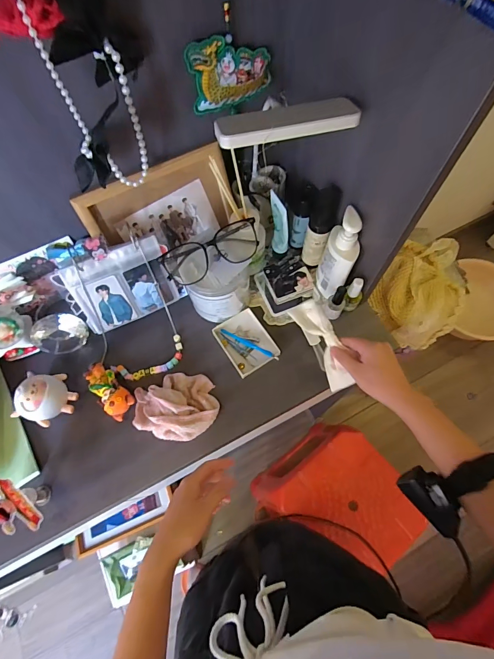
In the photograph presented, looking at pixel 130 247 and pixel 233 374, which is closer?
pixel 130 247

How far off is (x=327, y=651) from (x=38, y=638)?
1.231 m

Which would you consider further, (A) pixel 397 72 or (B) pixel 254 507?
(B) pixel 254 507

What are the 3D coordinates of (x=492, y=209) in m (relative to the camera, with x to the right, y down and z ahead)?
(0.997, -0.489, 1.406)

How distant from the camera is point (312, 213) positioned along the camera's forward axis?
51.2cm

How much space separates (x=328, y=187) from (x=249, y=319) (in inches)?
9.04

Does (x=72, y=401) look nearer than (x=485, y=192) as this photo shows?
Yes

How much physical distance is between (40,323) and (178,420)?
0.265 metres

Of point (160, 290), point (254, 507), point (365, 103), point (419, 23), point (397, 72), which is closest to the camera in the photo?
point (419, 23)

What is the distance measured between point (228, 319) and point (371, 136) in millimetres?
319

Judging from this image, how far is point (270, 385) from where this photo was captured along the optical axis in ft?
1.806

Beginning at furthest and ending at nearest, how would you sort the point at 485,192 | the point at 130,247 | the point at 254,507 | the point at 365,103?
the point at 485,192, the point at 254,507, the point at 130,247, the point at 365,103

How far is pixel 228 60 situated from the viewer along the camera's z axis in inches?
16.12

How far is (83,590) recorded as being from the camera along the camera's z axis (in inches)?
43.30

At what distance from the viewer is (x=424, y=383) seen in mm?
1325

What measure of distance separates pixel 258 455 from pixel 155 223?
88.0cm

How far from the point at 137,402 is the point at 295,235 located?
14.71 inches

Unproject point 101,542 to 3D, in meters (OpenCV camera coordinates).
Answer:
(-0.391, 0.574, 0.930)

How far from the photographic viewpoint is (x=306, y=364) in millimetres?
548

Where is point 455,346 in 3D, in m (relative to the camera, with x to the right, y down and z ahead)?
(0.782, 0.064, 1.296)

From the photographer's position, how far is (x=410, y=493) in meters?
0.392

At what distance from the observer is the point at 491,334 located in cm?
130.5

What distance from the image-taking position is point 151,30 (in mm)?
363
